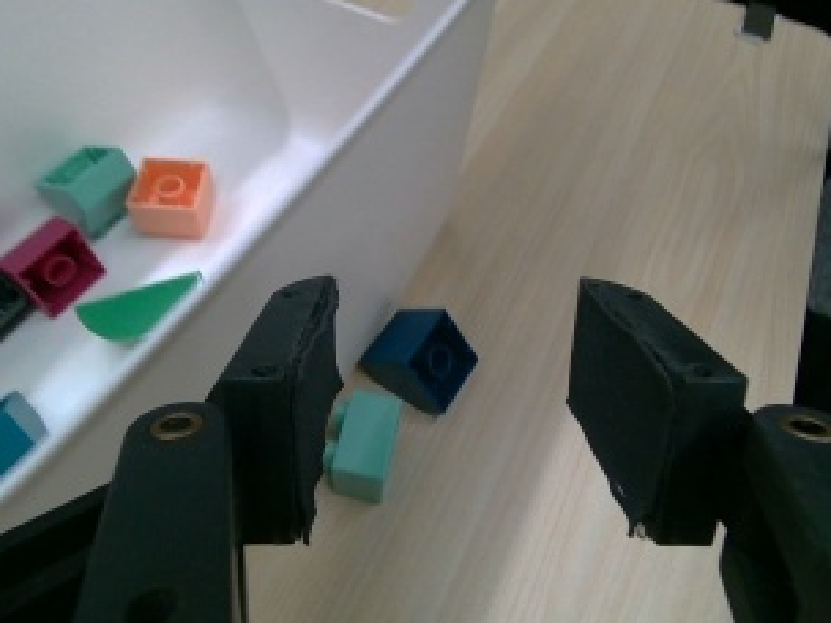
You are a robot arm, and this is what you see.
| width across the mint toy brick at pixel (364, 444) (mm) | 21 |
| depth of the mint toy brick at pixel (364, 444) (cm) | 21 |
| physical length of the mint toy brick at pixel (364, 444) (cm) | 4 |
